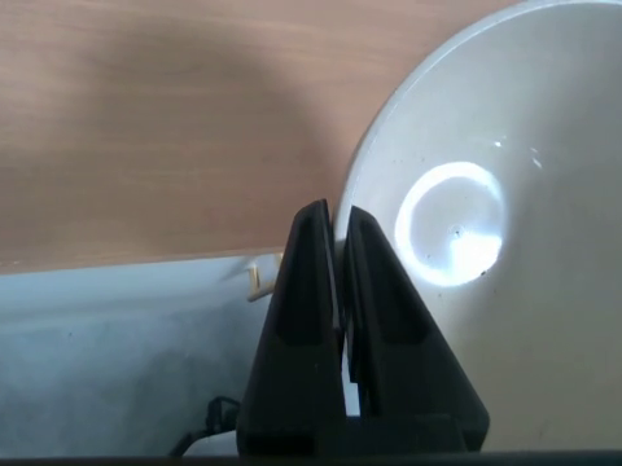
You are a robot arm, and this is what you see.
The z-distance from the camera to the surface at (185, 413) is 867 millimetres.
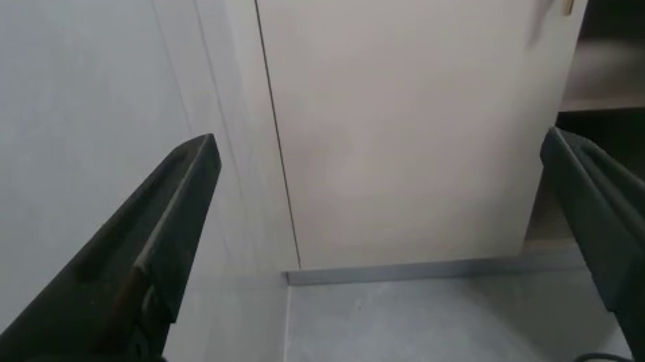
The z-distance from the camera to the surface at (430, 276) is 851 millimetres.
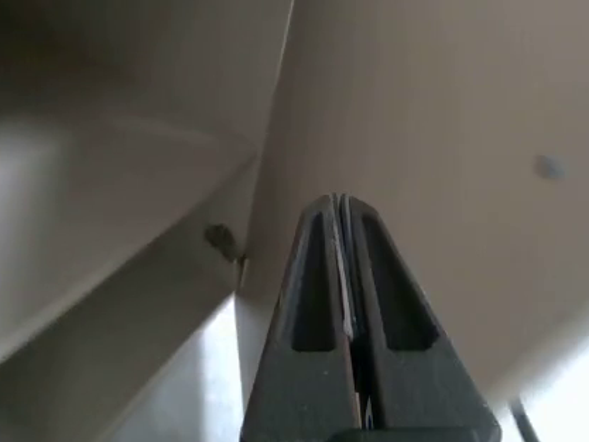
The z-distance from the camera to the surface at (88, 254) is 352 millimetres.
